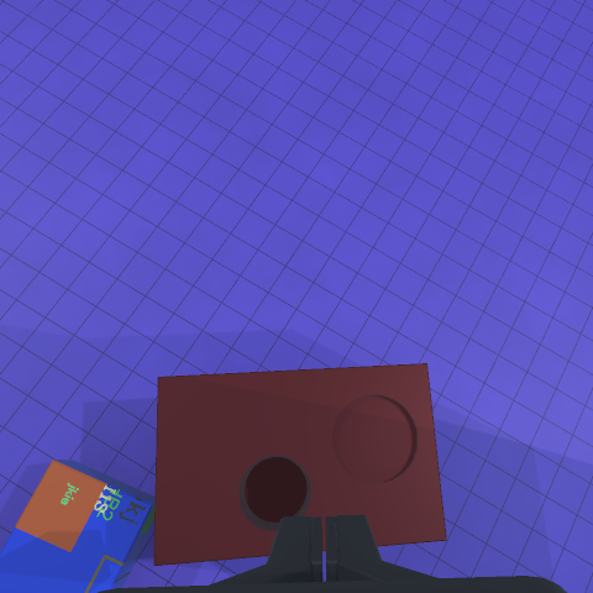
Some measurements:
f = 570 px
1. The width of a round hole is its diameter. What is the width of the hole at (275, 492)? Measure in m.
About 0.029 meters.
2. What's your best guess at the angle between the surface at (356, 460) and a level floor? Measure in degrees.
About 0°.
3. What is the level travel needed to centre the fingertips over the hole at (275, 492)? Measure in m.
About 0.017 meters.
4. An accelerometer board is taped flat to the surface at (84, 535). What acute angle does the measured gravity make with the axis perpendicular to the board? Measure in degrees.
About 0°.
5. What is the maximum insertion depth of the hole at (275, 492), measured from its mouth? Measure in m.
About 0.039 meters.
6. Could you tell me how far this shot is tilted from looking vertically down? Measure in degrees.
About 17°.
